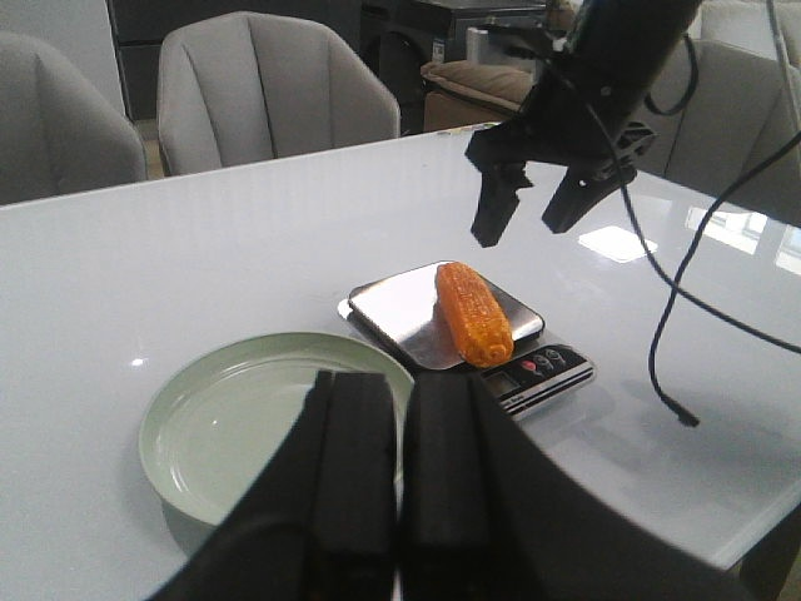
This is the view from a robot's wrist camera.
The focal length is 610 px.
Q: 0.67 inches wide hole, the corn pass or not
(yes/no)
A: no
